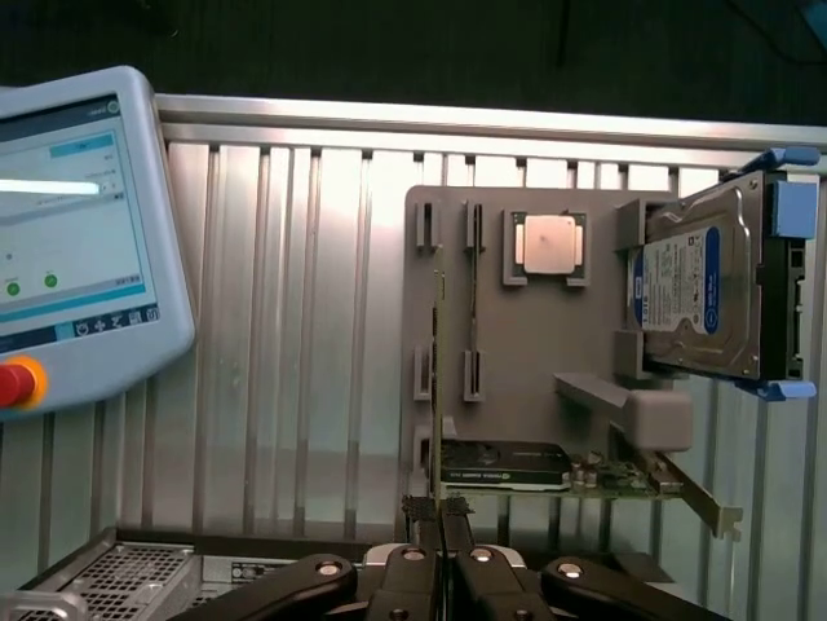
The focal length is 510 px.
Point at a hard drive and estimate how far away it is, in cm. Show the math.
Position in the image: (716, 277)
Opposite edges: (713, 374), (719, 184)
Apparent size = √((719 - 713)² + (374 - 184)²) = 190 px
Actual size ≈ 10.2 cm
Depth = focal length · actual size / apparent size = 510 · 10.2 / 190 = 27.4 cm
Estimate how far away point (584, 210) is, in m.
0.376
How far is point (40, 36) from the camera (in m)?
1.231
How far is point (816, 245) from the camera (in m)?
0.398
